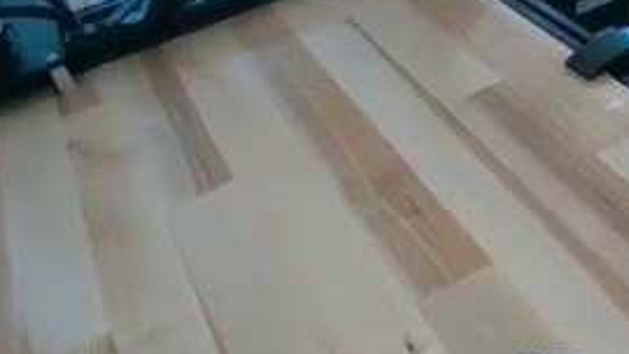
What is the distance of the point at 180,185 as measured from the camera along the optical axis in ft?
1.637

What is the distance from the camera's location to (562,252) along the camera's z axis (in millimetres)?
357

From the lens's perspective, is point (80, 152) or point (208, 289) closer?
point (208, 289)

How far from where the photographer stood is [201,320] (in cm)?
39.7

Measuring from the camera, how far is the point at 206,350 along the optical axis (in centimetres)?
37.9

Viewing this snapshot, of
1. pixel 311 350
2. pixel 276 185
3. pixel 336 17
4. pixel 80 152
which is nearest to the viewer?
pixel 311 350

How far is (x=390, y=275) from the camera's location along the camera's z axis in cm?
38.2

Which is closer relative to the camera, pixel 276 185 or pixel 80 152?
pixel 276 185

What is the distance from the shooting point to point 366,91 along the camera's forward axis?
0.529 metres

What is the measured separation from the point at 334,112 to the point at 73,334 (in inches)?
8.29

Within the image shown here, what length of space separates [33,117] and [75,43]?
7.3cm

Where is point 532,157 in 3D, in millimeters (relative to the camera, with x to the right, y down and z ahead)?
(125, -12, 424)

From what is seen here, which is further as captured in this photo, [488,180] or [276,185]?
[276,185]

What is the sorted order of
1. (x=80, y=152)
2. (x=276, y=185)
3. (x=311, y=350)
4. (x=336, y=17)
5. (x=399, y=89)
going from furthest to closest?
(x=336, y=17) → (x=80, y=152) → (x=399, y=89) → (x=276, y=185) → (x=311, y=350)

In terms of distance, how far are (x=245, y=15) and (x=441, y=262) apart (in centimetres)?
36.8

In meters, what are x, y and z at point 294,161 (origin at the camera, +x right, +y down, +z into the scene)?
(-0.010, -0.008, 0.486)

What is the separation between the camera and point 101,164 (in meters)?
0.545

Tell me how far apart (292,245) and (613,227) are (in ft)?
0.567

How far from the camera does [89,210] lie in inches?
19.89

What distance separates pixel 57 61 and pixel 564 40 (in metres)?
0.384

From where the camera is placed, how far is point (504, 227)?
38.5 cm

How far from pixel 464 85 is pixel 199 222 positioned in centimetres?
19.0

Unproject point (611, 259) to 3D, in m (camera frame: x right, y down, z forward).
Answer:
(0.143, 0.039, 0.344)
